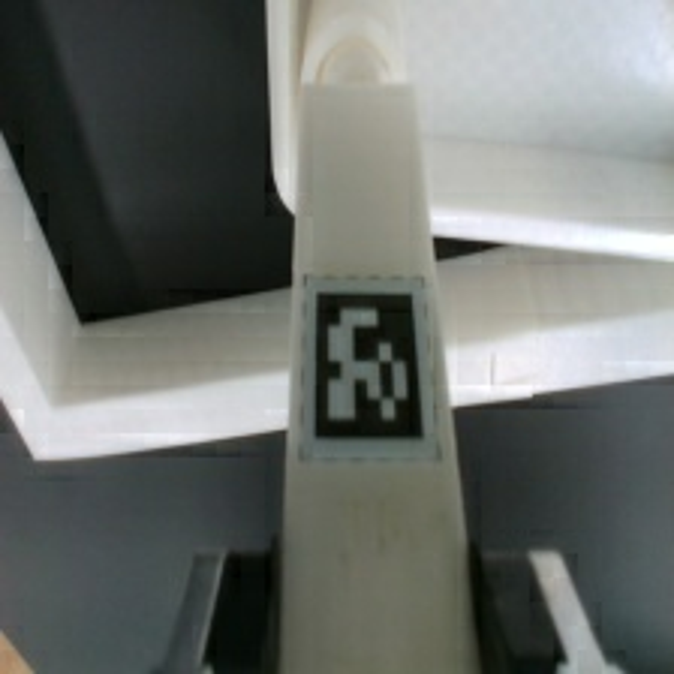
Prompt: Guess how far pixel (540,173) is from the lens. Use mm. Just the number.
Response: 185

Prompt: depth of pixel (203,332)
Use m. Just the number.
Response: 0.215

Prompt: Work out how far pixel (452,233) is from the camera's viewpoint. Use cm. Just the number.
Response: 16.9

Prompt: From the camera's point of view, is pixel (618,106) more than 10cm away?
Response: Yes

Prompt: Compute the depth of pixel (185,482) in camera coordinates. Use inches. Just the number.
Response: 10.9

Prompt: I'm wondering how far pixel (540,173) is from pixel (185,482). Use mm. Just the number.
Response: 210

